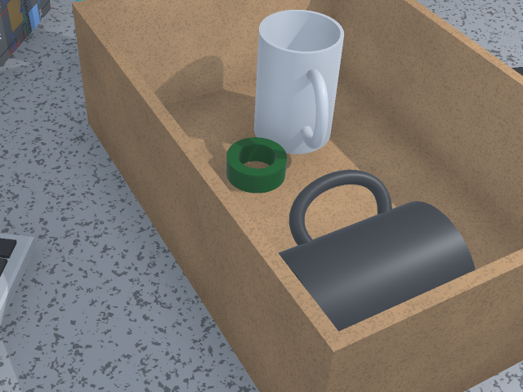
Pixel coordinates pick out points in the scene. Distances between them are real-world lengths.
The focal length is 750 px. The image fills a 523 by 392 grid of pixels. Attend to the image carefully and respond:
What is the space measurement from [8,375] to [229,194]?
0.189m

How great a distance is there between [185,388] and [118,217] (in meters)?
0.167

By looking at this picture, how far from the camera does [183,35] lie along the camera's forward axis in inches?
26.00

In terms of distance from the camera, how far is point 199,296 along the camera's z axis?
0.532 meters

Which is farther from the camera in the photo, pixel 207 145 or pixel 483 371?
pixel 207 145

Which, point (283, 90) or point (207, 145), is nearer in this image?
point (283, 90)

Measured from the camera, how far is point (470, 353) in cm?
45.0

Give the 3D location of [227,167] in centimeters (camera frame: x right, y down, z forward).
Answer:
(-2.8, -2.4, 61.9)

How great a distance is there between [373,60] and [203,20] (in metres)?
0.162

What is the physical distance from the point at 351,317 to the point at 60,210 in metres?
0.273

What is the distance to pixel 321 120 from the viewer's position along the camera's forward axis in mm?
587

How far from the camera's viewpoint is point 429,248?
461mm

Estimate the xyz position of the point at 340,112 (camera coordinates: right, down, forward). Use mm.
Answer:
(74, -79, 704)

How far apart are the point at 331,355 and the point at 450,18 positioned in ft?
1.948

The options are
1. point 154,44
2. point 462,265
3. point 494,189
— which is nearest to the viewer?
point 462,265

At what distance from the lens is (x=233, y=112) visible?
69.6cm

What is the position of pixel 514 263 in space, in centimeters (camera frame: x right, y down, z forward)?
(13.8, 3.7, 40.8)

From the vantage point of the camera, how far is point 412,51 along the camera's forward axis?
639 millimetres

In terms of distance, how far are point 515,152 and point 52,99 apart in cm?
41.7

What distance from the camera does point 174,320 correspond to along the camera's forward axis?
1.701 feet

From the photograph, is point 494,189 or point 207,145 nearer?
point 494,189

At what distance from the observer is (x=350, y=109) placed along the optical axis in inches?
27.85

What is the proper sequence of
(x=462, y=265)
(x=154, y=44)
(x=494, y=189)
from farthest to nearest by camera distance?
(x=154, y=44), (x=494, y=189), (x=462, y=265)
